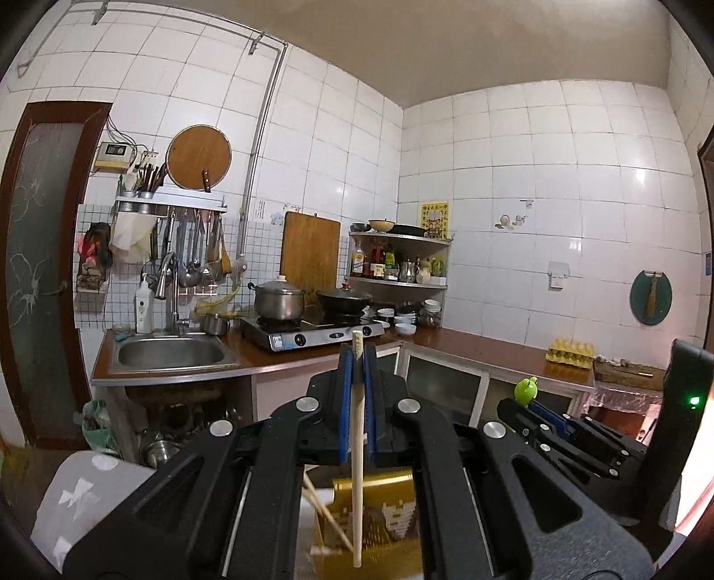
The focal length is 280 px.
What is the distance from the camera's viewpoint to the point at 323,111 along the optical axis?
5.543 feet

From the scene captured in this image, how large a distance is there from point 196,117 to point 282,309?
3.794 feet

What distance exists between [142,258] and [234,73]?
1.202m

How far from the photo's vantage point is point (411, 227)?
1.908 metres

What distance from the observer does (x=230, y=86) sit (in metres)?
1.189

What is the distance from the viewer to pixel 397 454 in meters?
0.063

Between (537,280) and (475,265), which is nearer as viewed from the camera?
(537,280)

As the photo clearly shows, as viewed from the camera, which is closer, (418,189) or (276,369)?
(276,369)

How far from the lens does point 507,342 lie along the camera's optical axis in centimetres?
163.4

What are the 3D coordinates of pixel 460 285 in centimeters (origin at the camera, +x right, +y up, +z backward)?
(75.9, -0.7, -193.2)

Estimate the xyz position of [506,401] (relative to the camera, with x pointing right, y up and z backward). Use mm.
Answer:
(113, -89, -172)

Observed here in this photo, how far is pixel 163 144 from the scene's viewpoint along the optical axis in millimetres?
1014

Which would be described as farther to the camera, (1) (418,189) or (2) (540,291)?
(1) (418,189)

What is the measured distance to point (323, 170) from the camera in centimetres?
176.3

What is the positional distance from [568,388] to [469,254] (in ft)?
3.945

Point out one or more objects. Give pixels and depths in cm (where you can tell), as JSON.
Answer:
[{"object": "pale chopstick", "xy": [357, 446]}, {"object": "yellow holder", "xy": [385, 509], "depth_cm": 26.5}]

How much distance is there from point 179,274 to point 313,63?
1.728m

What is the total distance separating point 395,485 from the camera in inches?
10.61
